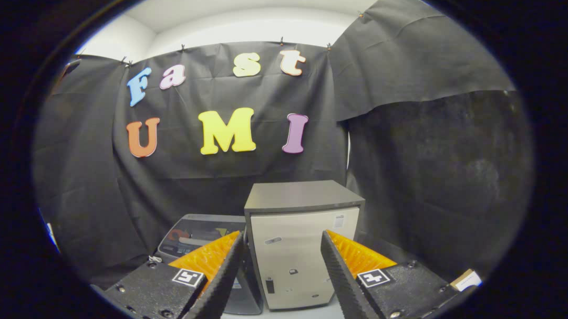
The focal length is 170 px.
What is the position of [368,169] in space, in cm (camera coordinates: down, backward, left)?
(6.4, -90.3, -49.1)

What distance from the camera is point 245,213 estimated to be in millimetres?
467

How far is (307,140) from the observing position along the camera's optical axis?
1.127 meters

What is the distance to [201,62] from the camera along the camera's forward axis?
979mm

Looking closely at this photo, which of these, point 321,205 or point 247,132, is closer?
point 321,205

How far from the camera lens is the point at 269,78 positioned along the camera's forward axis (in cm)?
107.1

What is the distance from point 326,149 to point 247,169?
54.5 cm

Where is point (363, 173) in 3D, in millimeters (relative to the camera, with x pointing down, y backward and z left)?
(96, -946, -481)

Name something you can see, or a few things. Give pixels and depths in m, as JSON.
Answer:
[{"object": "small cabinet", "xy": [294, 259], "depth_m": 0.498}, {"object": "dark grey washing machine", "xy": [197, 235], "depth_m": 0.664}]

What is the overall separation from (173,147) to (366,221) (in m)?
1.392

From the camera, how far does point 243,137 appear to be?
1.056m

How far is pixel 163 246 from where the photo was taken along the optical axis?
0.477 metres

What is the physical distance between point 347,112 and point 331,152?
1.080 ft

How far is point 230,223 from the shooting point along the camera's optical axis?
72.9 cm

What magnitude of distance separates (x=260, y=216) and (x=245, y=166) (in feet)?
2.132

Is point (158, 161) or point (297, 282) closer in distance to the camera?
point (297, 282)

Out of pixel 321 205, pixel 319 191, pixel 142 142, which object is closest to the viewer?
pixel 321 205

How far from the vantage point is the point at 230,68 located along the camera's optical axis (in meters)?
1.023
